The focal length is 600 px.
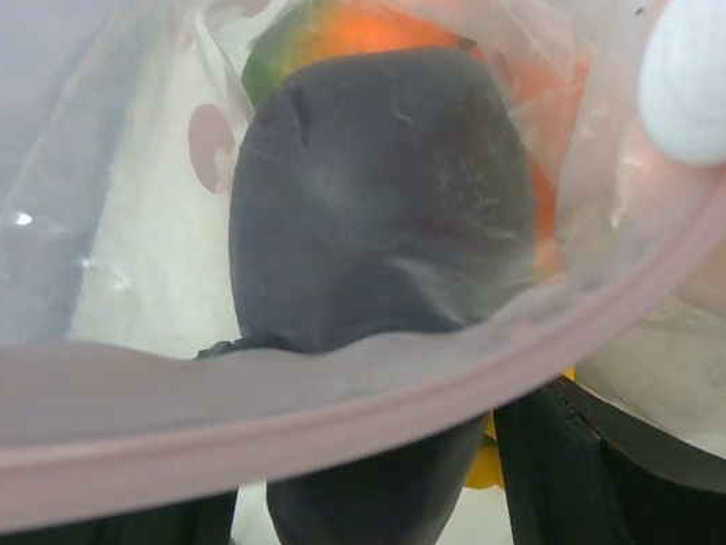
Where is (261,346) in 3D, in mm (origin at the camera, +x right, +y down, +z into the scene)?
(-21, 15, 126)

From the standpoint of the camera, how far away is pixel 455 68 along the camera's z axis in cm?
12.7

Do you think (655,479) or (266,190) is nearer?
(655,479)

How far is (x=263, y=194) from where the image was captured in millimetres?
121

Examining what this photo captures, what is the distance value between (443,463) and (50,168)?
338 mm

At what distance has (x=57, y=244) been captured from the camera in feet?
1.224

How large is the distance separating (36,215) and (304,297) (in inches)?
12.68

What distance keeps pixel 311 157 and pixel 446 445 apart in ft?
0.224

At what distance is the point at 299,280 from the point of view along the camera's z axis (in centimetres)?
11.8

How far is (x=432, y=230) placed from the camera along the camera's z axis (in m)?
0.117

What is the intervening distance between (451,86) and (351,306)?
50 mm

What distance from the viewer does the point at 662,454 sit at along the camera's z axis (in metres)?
0.079

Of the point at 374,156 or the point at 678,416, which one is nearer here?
the point at 374,156

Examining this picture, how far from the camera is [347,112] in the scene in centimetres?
12.0

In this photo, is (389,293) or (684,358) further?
(684,358)

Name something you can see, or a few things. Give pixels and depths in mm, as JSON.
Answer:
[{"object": "eggplant", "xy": [384, 201], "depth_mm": 116}]

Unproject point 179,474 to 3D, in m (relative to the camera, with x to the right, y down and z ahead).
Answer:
(-0.029, 0.032, 0.095)

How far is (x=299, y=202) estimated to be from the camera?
0.386ft
